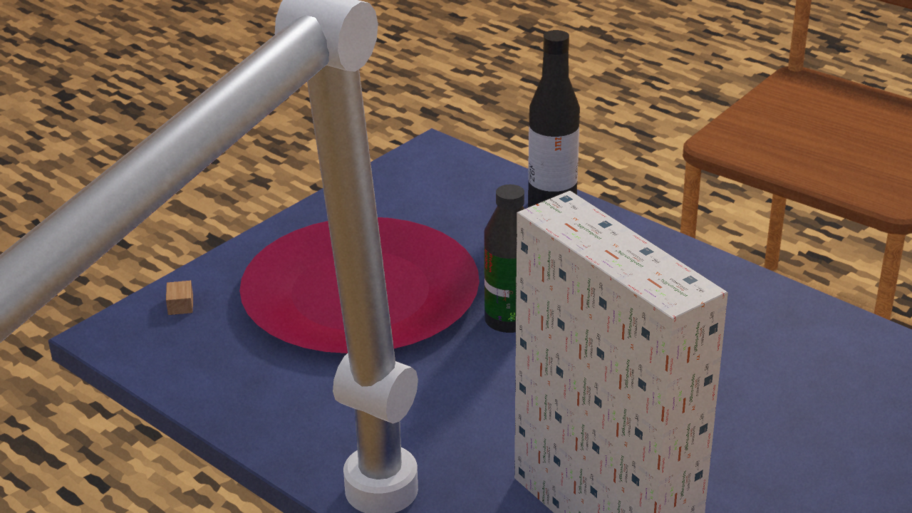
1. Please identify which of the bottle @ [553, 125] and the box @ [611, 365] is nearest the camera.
The box is the nearer one.
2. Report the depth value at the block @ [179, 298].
I'd estimate 166cm.
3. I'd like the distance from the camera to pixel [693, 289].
Depth: 117cm.
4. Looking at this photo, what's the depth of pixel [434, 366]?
I'd say 158cm.
